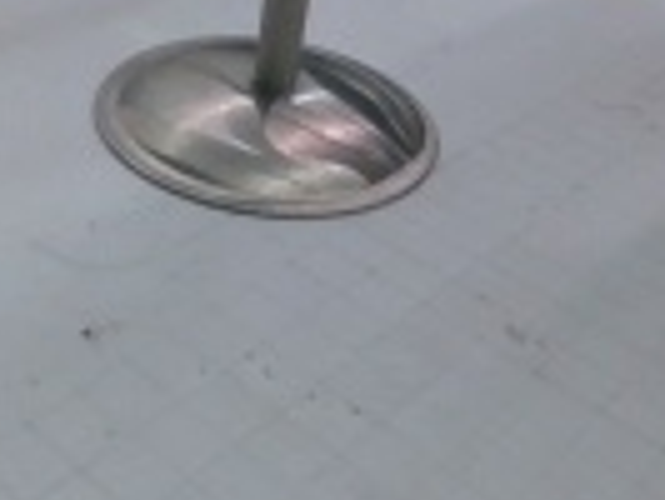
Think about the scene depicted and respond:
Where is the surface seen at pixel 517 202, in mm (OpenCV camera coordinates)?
(77, -20, 454)

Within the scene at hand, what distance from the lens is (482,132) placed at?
49.7cm

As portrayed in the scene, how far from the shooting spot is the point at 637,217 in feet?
1.51

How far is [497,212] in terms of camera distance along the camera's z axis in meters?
0.45

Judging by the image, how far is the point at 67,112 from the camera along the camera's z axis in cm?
45.9

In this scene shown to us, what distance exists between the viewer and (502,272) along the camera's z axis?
1.358 ft

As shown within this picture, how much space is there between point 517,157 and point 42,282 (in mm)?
222

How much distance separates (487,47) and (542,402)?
0.27m

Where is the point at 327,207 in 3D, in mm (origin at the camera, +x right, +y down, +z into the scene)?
(-2, -17, 424)

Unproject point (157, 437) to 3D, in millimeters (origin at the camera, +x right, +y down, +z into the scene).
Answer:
(-52, 55, 320)

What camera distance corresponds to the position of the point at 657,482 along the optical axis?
33.8 cm

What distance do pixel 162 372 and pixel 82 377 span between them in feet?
0.08

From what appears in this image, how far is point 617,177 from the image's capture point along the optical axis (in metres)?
0.49

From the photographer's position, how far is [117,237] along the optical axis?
394 mm

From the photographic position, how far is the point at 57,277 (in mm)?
371
